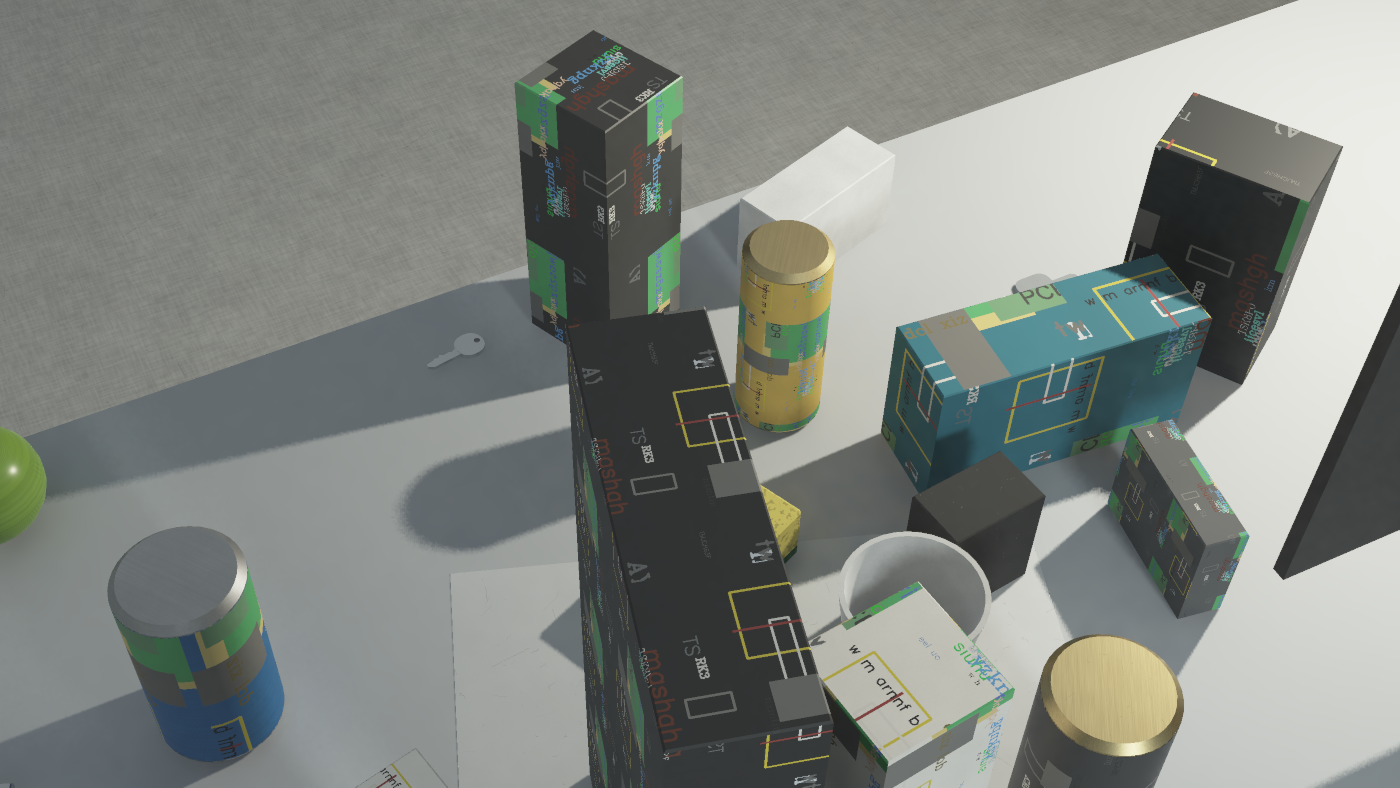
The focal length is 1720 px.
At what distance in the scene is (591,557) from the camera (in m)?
0.687

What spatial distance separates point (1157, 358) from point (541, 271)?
14.82 inches

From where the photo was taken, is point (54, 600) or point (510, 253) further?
point (510, 253)

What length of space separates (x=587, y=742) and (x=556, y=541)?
0.444 feet

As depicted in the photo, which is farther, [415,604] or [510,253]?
[510,253]

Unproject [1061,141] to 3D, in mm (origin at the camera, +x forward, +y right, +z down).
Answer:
(1253, 263, -184)

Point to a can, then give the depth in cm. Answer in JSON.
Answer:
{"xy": [783, 324], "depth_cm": 98.4}

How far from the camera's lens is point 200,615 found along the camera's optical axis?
0.812 m

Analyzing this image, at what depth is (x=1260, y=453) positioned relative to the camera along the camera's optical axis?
1054mm

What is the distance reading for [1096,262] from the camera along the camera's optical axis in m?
1.167

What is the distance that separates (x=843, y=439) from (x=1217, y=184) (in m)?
0.267

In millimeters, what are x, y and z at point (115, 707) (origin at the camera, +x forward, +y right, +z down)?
(918, -312, 167)

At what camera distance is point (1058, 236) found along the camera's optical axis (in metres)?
1.184

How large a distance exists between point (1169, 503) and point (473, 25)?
66.38 inches

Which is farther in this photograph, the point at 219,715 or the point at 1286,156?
the point at 1286,156

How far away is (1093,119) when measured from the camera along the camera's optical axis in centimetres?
127.1

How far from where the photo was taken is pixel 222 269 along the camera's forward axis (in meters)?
2.080

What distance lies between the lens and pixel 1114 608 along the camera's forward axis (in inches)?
38.35
